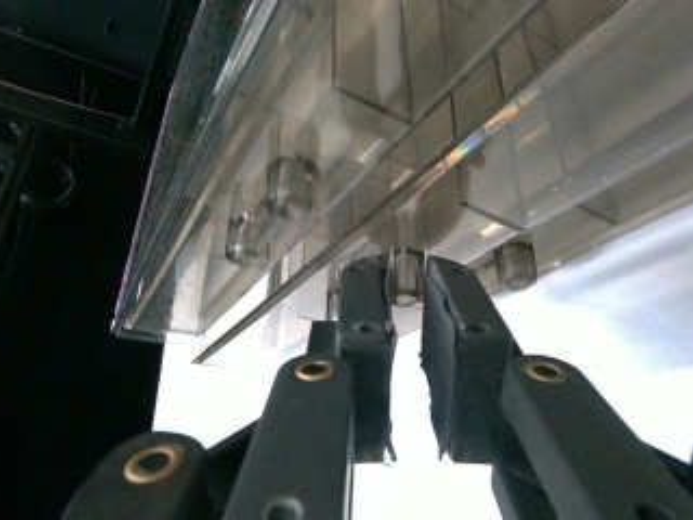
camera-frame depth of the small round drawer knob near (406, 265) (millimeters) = 97
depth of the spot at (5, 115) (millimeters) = 1150
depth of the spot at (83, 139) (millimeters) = 1232
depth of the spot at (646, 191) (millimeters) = 110
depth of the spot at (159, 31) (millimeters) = 1164
